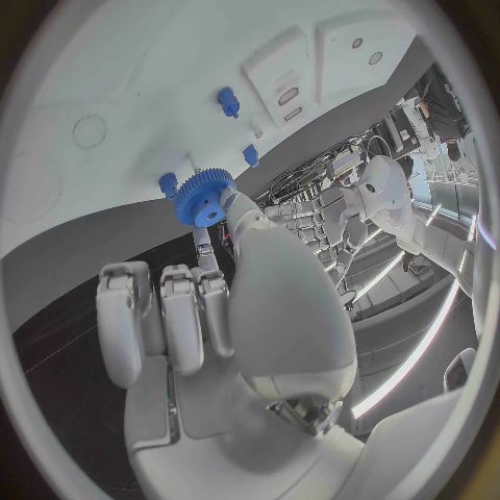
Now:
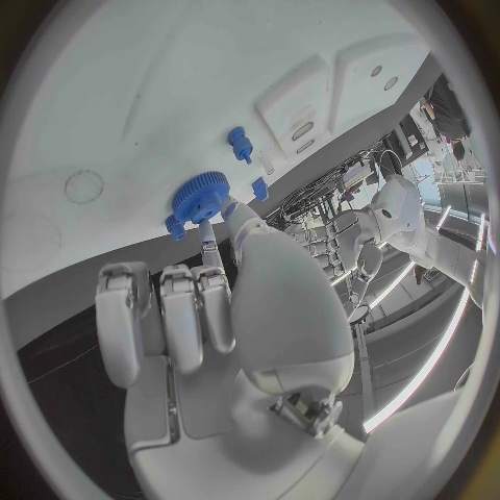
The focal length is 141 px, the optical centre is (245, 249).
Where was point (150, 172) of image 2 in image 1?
[146, 122]
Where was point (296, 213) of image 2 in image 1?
[284, 196]
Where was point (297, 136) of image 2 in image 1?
[283, 101]
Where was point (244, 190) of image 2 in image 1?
[236, 157]
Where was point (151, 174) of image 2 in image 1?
[147, 124]
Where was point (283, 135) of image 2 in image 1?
[270, 98]
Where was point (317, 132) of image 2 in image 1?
[304, 100]
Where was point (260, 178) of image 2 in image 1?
[251, 145]
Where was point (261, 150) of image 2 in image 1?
[250, 114]
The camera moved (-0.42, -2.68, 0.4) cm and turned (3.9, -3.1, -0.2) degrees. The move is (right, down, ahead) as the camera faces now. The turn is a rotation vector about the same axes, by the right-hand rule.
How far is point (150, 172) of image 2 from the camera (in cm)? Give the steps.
In image 1: (146, 122)
Lens distortion: too large to triangulate
Depth by eye ~ 7.2 cm
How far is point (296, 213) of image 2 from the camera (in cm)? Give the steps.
In image 1: (284, 196)
Lens distortion: too large to triangulate
Depth by eye ~ 64.7 cm
